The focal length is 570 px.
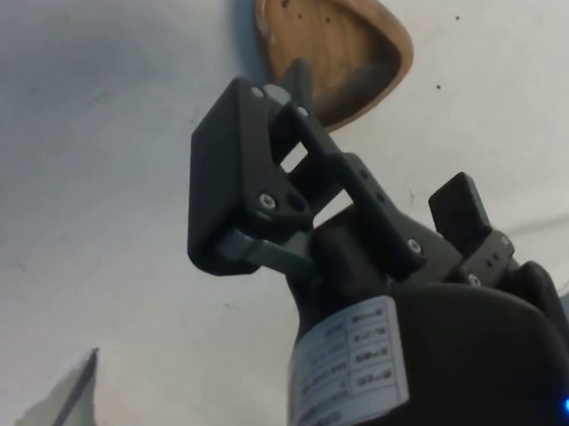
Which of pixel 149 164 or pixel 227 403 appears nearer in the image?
pixel 149 164

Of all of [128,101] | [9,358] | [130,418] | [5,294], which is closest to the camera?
[128,101]

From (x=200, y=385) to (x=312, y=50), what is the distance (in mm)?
330

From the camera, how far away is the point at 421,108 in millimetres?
365

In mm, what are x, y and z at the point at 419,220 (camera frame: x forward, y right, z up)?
(445, 105, -6)

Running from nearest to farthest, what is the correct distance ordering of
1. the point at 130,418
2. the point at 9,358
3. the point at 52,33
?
1. the point at 52,33
2. the point at 9,358
3. the point at 130,418

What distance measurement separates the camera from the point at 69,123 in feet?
0.98

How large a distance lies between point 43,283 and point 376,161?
231 mm

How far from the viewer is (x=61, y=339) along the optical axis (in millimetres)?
413

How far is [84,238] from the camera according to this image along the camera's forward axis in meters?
0.35

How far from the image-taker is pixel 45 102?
28.6cm

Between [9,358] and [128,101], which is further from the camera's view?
[9,358]

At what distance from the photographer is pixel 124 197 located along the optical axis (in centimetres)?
34.1

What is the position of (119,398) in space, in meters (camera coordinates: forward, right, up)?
(0.486, -0.139, -0.157)

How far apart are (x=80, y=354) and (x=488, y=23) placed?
0.36 meters

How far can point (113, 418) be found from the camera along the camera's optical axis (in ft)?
1.65

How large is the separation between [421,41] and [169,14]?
144mm

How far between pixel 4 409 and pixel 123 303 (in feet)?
0.47

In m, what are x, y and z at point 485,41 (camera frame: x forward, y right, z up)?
(0.343, 0.119, 0.102)

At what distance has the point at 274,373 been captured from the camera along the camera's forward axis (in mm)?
539

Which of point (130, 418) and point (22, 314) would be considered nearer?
point (22, 314)

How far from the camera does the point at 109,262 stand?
374 millimetres

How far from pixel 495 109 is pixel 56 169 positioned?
0.910 ft
